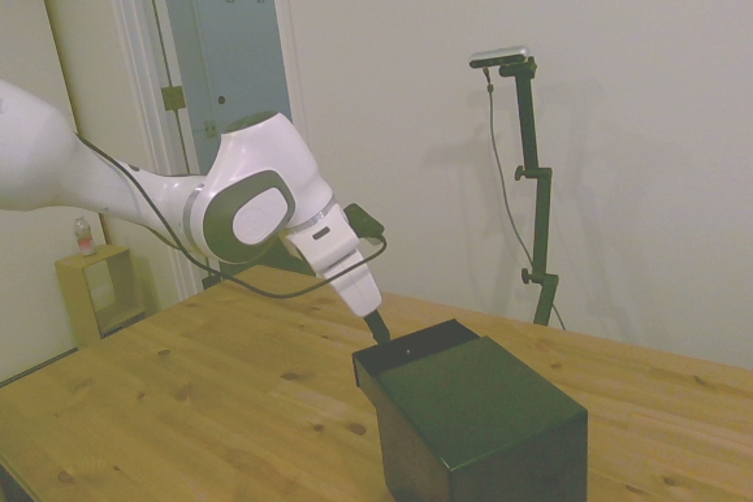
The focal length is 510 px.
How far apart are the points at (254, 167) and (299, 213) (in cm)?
8.2
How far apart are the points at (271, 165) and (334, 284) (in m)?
0.152
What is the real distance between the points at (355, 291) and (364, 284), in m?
0.014
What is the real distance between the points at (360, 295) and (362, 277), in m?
0.022
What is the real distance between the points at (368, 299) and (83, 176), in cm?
33.5
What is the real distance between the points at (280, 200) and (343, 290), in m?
0.127
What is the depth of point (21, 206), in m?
0.426
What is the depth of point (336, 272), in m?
0.583
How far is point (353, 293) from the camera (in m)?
0.587
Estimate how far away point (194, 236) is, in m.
0.541
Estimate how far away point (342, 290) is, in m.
0.583
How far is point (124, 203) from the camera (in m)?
0.569
